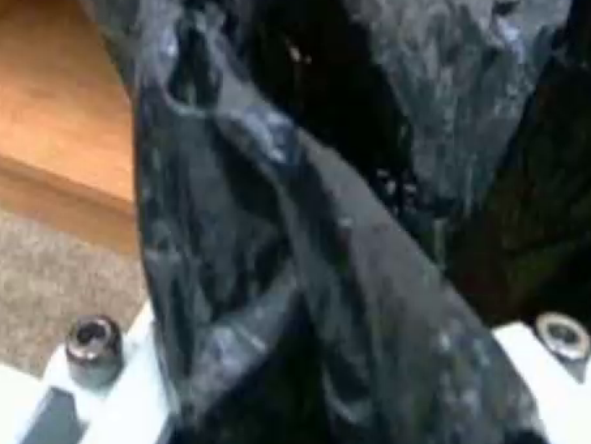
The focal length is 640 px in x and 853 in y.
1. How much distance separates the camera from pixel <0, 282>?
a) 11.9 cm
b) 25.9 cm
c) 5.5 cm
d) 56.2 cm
d
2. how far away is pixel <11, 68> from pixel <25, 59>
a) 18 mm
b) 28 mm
a
